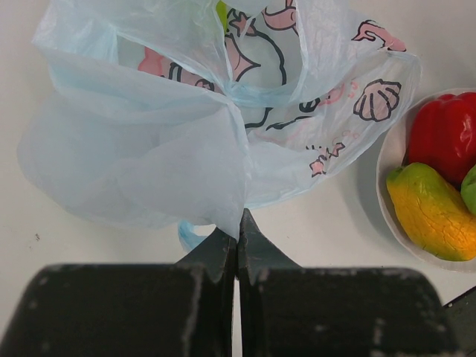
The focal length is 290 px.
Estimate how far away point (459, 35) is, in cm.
36.9
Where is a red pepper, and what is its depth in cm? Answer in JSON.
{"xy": [446, 134], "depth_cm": 28.2}
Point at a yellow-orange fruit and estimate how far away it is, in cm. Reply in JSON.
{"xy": [431, 212], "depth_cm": 26.9}
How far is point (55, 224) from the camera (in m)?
0.33
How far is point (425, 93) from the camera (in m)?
0.36
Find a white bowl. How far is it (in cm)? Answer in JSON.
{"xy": [383, 186], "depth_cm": 31.8}
